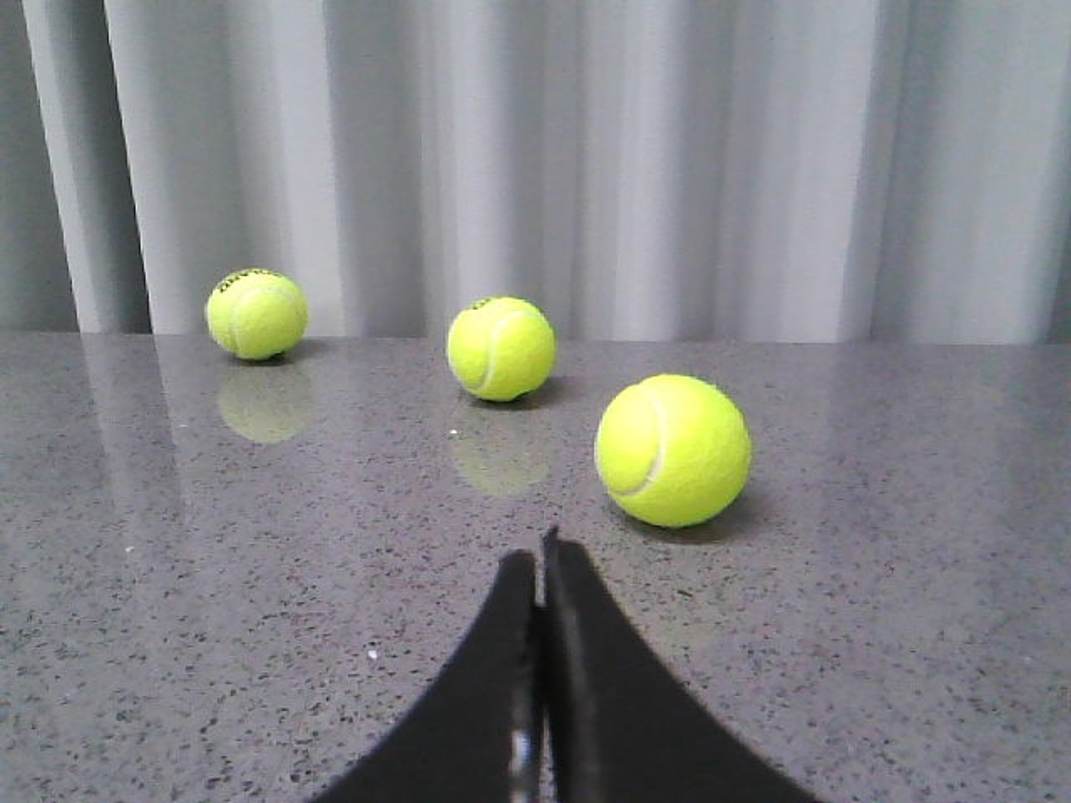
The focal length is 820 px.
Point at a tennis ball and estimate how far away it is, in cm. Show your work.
Position in the image: (671, 442)
Opposite edges: (596, 450), (750, 450)
Span in pixels = 750 - 596 = 154 px
Actual span ≈ 6.5 cm
Depth = focal length * actual span / span in pixels = 820 * 6.5 / 154 = 34.6 cm
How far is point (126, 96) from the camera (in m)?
0.62
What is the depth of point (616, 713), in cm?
7.3
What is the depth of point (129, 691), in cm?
26.6
